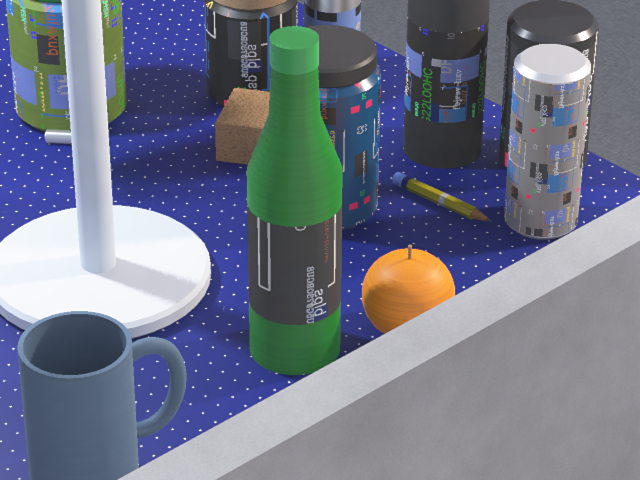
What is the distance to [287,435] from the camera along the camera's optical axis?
0.652 m

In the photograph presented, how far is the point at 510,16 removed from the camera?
151.3 cm

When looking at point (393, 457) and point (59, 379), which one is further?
point (59, 379)

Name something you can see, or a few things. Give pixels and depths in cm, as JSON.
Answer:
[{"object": "bottle", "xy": [294, 218], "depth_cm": 128.3}, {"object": "can", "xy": [546, 140], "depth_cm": 143.4}]

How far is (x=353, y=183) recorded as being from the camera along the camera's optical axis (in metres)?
1.467

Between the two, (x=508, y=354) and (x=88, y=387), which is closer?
(x=508, y=354)

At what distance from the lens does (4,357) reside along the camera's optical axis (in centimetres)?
136.4

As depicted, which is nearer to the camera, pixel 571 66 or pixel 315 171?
pixel 315 171

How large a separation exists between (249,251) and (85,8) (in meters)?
0.185

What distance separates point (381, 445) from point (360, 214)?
31.61 inches

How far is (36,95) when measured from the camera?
1584 millimetres

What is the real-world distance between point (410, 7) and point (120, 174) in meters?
0.250

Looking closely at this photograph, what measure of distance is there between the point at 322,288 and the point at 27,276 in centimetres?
22.4

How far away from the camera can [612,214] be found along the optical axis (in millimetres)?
760

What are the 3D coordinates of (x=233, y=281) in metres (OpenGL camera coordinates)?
(-0.060, -0.029, -1.439)

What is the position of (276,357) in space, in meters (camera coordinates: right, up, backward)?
(-0.028, -0.076, -1.345)

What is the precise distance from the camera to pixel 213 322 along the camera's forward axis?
4.586 feet

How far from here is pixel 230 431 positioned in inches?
25.73
